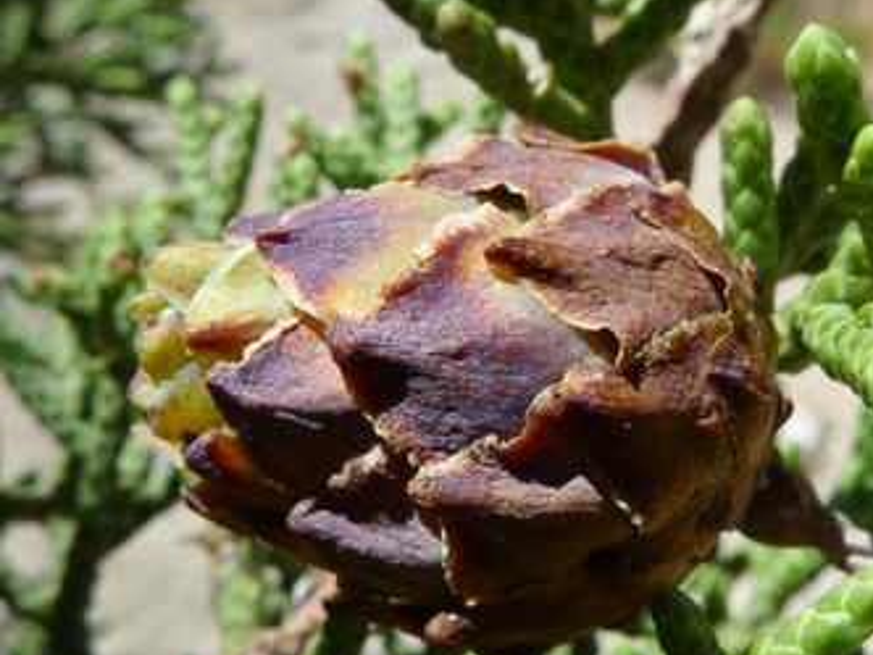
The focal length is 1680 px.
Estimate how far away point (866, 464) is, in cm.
6.7
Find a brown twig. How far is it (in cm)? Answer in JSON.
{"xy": [711, 67], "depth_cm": 6.3}
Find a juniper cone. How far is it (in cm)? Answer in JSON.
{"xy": [474, 390], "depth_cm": 4.0}
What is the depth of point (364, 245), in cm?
4.1
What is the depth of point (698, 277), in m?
0.042
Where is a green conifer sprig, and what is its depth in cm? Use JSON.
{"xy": [803, 651], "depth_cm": 4.5}
